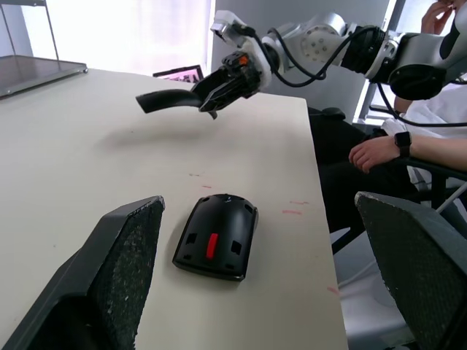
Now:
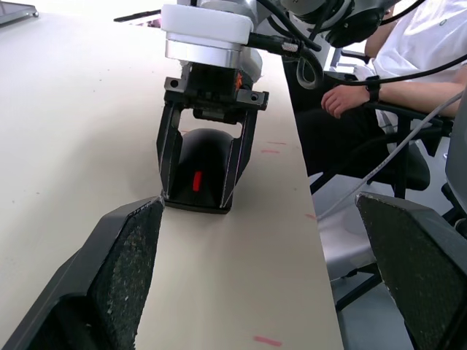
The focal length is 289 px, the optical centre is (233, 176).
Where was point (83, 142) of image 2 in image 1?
[108, 194]
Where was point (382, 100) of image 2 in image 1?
[414, 157]
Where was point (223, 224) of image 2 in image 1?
[237, 292]
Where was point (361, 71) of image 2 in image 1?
[390, 126]
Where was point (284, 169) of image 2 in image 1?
[306, 233]
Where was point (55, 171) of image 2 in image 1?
[77, 223]
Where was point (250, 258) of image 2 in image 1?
[263, 336]
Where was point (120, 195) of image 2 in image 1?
hidden
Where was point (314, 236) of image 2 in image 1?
[336, 314]
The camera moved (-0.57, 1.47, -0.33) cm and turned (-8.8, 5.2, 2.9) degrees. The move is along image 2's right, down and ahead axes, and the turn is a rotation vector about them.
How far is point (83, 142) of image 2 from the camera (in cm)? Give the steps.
Match in image 1: (108, 194)
Lens distortion: small
Corrected for the turn = (108, 194) rotated by (8.8, -5.2, -2.9) degrees = (75, 157)
Shift in y = 157 - 142 = 15 px
Pixels from centre = 157 - 176 = -19 px
Depth = (focal length · move down - pixels from centre · move ahead) / shift = (289 · 1.47 - (-19) · (-0.33)) / 15 = (424.83 - 6.27) / 15 = 418.56 / 15 = 27.9 cm
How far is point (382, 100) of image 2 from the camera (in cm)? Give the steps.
Match in image 1: (414, 157)
Lens distortion: small
Corrected for the turn = (414, 157) rotated by (8.8, -5.2, -2.9) degrees = (381, 105)
Shift in y = 105 - 100 = 5 px, too small to triangulate
Depth ≈ 81.7 cm
